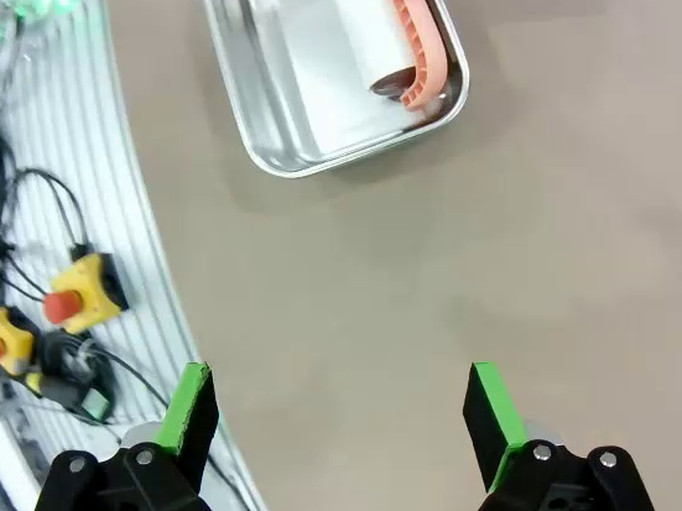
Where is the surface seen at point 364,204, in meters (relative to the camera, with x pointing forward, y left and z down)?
(0.289, -0.015, -0.033)

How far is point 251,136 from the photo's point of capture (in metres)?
0.243

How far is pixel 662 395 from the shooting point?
0.840 ft

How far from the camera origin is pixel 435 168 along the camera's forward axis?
27.5 centimetres

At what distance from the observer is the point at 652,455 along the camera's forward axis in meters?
0.263

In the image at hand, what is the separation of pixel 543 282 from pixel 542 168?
2.87 inches

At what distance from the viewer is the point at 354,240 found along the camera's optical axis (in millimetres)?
294

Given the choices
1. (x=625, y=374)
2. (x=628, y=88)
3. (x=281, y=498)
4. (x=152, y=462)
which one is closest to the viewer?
(x=152, y=462)

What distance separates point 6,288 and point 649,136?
0.831m

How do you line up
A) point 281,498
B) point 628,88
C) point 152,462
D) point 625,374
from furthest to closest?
point 281,498 > point 625,374 > point 628,88 > point 152,462

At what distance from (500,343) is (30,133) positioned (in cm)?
66.4

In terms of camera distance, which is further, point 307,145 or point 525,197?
point 307,145

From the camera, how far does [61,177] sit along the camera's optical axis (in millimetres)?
527

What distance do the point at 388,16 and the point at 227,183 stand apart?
0.160 metres

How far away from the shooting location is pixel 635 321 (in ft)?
0.839

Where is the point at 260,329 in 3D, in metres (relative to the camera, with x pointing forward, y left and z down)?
(0.319, 0.059, 0.054)

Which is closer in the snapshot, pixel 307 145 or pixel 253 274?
pixel 307 145

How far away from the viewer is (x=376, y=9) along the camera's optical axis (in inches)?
8.85

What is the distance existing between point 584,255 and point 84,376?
602 mm

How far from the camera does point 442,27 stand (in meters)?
0.215

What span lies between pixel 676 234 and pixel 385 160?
0.205 meters

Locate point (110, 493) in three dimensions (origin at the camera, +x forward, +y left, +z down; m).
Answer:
(0.085, 0.054, 0.055)

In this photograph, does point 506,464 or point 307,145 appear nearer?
point 506,464
